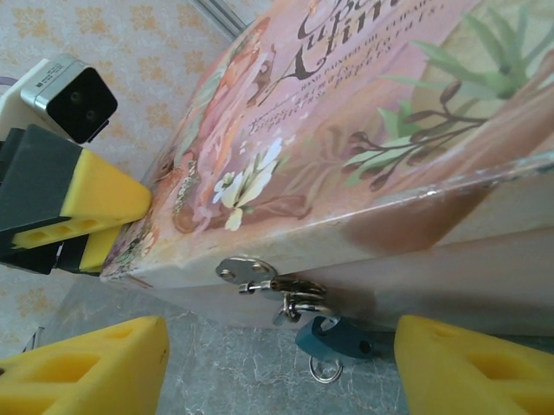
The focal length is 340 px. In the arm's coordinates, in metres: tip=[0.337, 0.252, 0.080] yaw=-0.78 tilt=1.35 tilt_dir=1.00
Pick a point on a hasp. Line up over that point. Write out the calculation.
Hasp: at (257, 275)
Where the gripper would land: (398, 388)
Gap right in the image ~ 0.001 m
Gap up in the image ~ 0.012 m
Image right, in the arm's axes = (cos(yaw), sin(yaw)) = (cos(-0.78), sin(-0.78)) = (0.711, -0.703)
Image up, in the arm's axes = (-sin(yaw), cos(yaw)) = (0.703, 0.711)
Move = gap right * image right + gap up * image up = 0.001 * (0.711, -0.703) + 0.012 * (0.703, 0.711) = (0.009, 0.008) m
Goal = tip + move = (0.337, 0.252) + (0.009, 0.008) = (0.346, 0.260) m
Length of the move = sqrt(0.009**2 + 0.008**2) = 0.012 m
Lined up before the move (within 0.02 m)? 0.012 < 0.02, so yes
